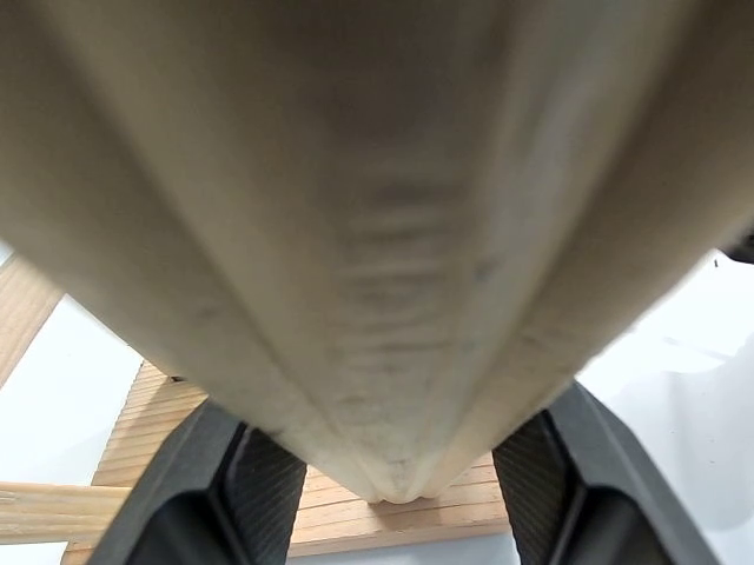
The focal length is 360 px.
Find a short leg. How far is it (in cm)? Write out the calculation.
Position in the image: (377, 236)
Opposite edges: (19, 251), (709, 251)
Apparent span = 709 − 19 = 690 px
Physical span ≈ 7.5 cm
Depth = focal length × physical span / apparent span = 360 × 7.5 / 690 = 3.9 cm
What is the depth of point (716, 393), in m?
0.188
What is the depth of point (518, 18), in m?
0.029
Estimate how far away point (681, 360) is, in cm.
20.2
